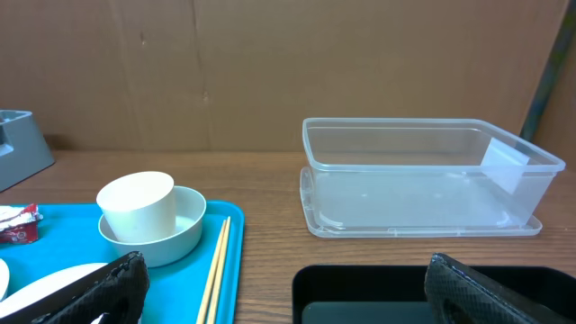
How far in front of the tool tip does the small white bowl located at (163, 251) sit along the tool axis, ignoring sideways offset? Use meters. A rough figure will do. 0.18 m
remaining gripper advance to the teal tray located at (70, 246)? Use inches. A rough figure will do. 8 in
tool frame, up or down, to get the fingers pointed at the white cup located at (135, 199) Down
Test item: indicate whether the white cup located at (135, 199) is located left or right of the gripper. Left
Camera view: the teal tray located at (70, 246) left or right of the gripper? Left
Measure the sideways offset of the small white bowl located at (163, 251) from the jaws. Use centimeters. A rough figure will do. 14 cm left
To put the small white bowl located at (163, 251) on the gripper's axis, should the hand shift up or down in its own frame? Down
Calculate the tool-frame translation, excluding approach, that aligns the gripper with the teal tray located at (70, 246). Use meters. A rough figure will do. 0.27 m left, 0.18 m down
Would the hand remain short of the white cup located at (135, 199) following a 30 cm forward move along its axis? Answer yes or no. No
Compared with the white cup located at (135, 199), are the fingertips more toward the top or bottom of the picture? Bottom
